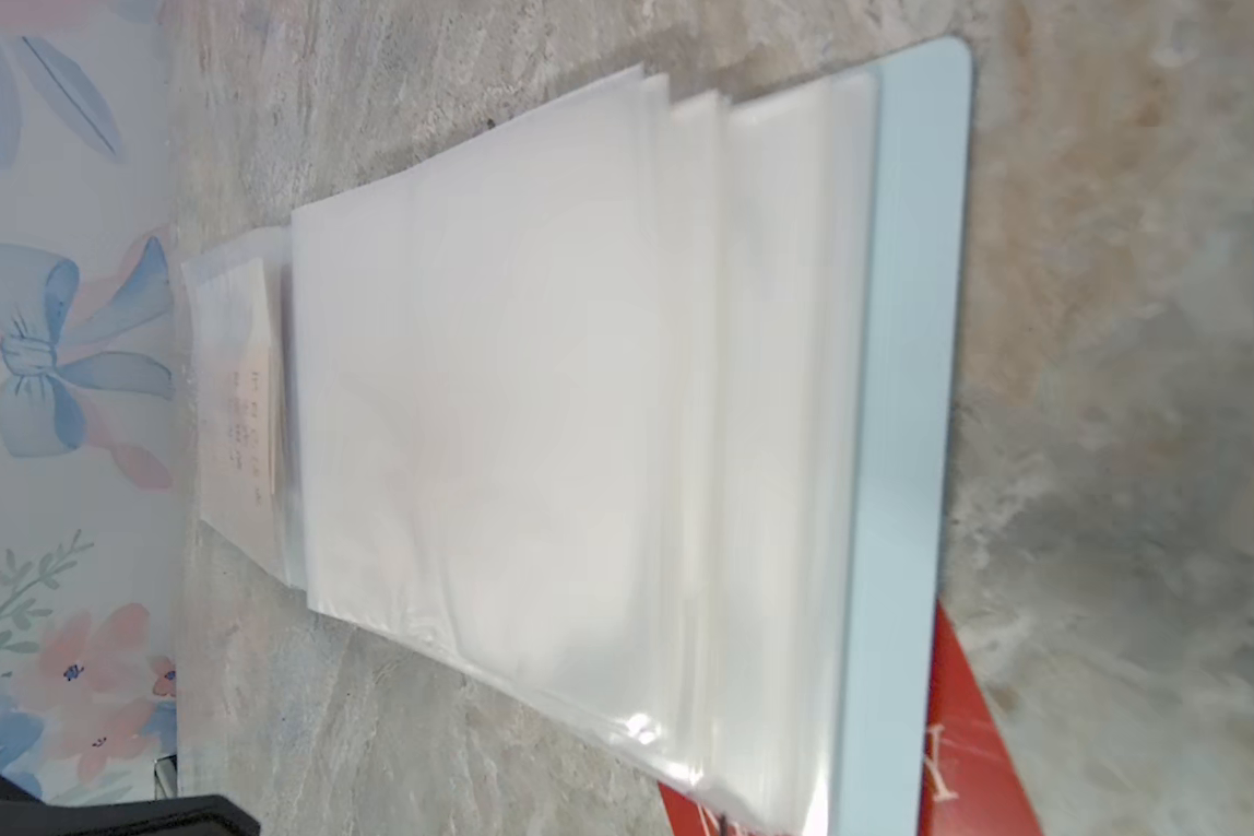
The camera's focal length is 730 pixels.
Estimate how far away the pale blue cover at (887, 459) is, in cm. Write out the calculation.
Actual size ≈ 1.7 cm
Opposite edges: (855, 458), (946, 462)
Apparent size = √((946 − 855)² + (462 − 458)²) = 91 px
Depth = focal length × actual size ÷ apparent size = 730 × 1.7 ÷ 91 = 13.6 cm
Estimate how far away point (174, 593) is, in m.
0.630
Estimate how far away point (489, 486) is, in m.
0.222
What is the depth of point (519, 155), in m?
0.201
